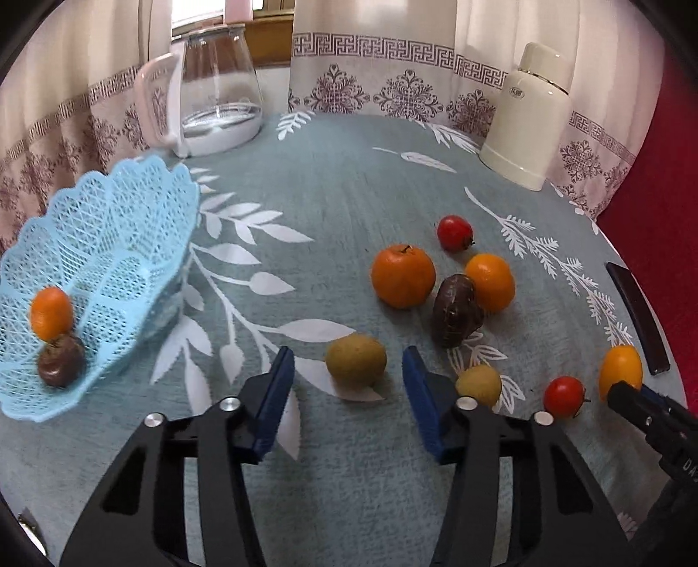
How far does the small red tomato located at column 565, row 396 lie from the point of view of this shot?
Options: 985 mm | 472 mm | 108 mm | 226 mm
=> 108 mm
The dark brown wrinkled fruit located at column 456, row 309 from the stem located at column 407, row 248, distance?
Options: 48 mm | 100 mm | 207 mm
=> 48 mm
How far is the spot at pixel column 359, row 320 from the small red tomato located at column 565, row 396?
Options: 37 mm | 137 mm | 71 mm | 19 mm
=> 137 mm
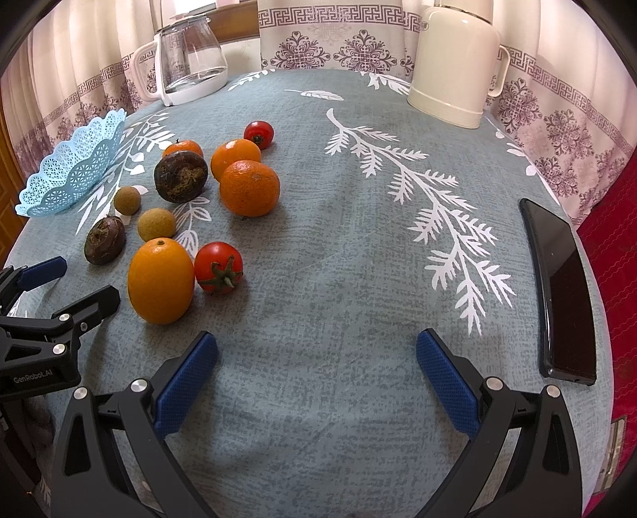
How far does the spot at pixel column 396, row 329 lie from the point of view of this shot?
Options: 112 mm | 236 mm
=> 112 mm
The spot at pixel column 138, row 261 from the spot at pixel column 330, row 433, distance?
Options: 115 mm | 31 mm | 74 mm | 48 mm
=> 115 mm
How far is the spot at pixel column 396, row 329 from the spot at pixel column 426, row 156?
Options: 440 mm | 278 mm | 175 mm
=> 175 mm
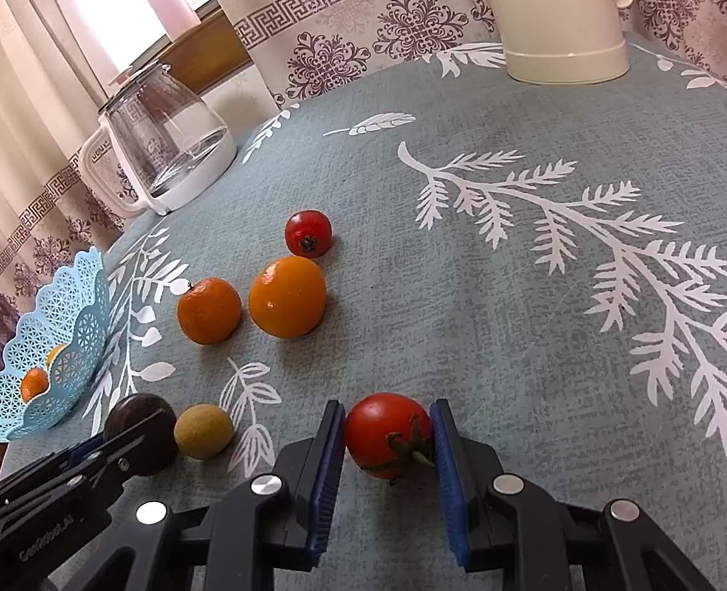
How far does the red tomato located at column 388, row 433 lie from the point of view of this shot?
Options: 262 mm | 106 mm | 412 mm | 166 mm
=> 106 mm
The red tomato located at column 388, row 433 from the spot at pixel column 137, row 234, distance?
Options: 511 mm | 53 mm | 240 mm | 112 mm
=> 511 mm
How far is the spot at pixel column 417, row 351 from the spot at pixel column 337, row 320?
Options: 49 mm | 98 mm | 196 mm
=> 49 mm
